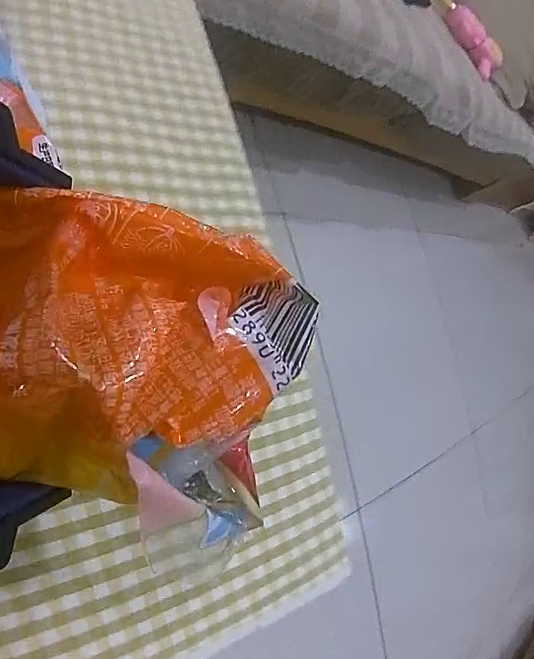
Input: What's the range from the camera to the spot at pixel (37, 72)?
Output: 19.8 cm
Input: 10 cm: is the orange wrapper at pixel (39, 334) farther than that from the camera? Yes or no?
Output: No
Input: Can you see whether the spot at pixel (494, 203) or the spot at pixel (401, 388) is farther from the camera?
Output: The spot at pixel (494, 203)
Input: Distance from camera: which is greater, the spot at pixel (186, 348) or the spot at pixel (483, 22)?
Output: The spot at pixel (483, 22)
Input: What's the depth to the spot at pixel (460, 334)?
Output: 148.1 cm
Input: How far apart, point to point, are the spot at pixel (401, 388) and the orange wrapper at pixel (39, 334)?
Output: 115.2 cm
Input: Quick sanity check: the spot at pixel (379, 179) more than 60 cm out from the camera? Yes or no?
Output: Yes
